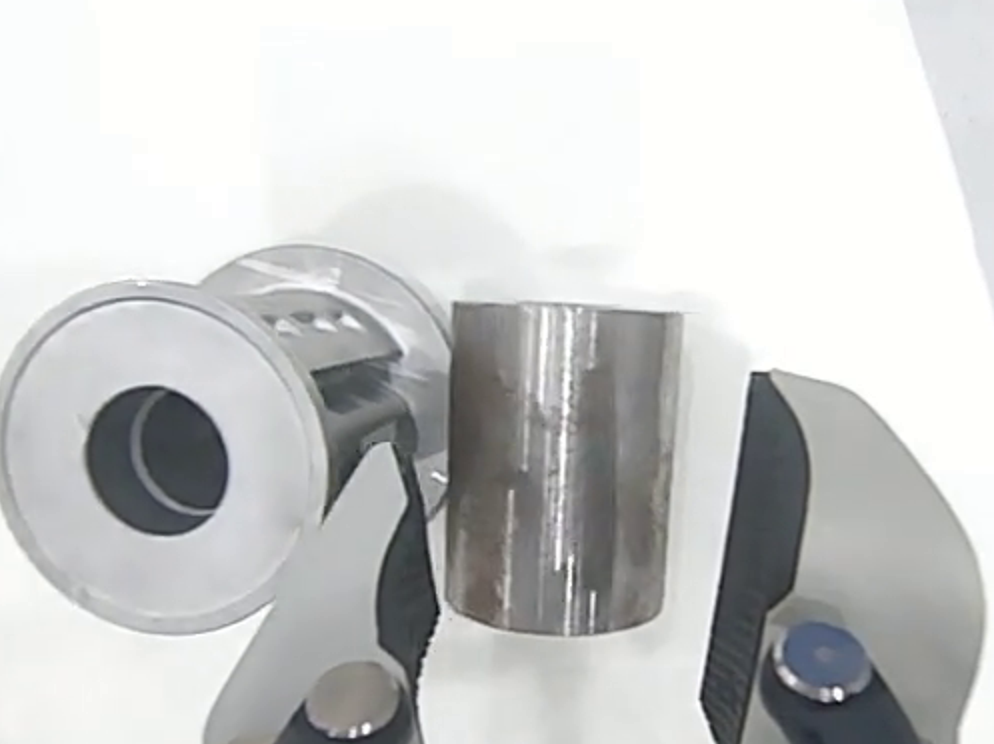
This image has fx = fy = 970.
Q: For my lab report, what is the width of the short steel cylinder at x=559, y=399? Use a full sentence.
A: Edge to edge, the short steel cylinder at x=559, y=399 spans 0.034 m.
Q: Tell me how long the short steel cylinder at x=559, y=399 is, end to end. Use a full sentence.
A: The real-world length of the short steel cylinder at x=559, y=399 comes to approximately 0.050 m.
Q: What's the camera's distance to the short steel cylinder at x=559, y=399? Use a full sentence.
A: The short steel cylinder at x=559, y=399 sits 0.141 m from the camera.
